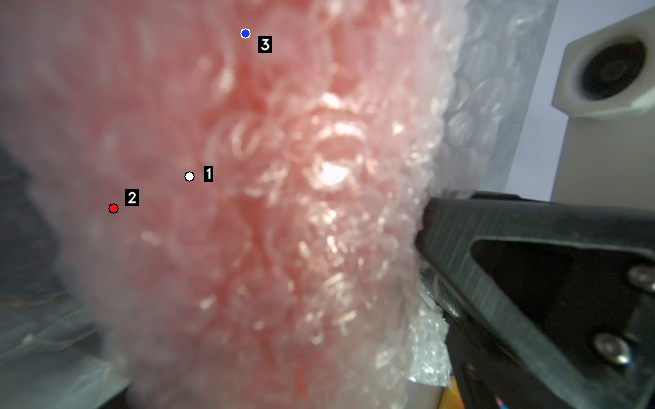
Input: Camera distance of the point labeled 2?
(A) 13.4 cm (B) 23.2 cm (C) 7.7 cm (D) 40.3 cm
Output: C
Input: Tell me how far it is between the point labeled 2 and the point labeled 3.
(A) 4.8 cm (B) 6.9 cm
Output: B
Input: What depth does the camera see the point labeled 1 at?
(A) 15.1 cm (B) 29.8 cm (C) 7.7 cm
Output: C
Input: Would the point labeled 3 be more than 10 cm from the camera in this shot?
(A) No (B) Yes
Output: A
